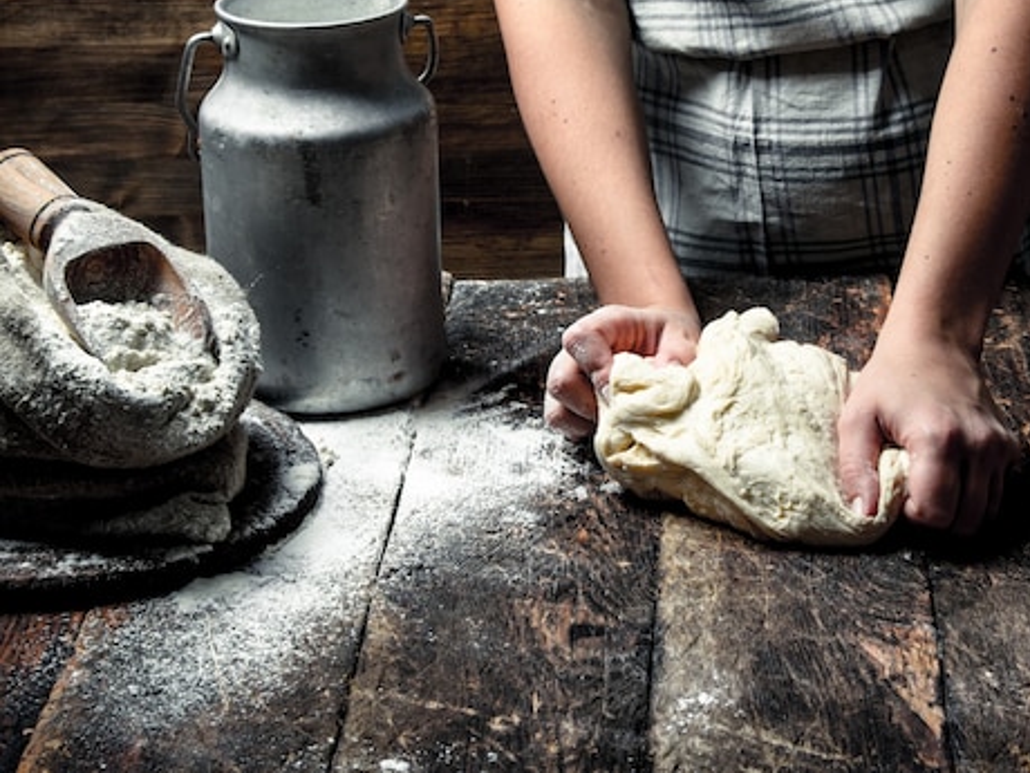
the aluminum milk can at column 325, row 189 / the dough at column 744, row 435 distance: 0.34 m
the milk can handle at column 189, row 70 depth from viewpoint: 1.78 m
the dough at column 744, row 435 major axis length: 0.21 m
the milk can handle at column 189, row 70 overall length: 0.09 m
